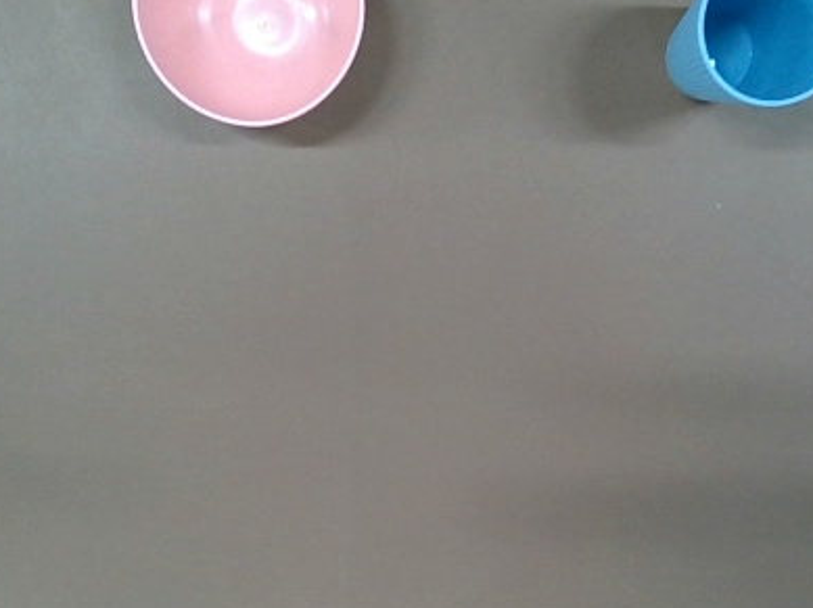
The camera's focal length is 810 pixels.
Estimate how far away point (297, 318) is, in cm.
55.6
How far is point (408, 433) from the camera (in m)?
0.573
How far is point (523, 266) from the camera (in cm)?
54.5
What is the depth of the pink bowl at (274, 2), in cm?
47.5
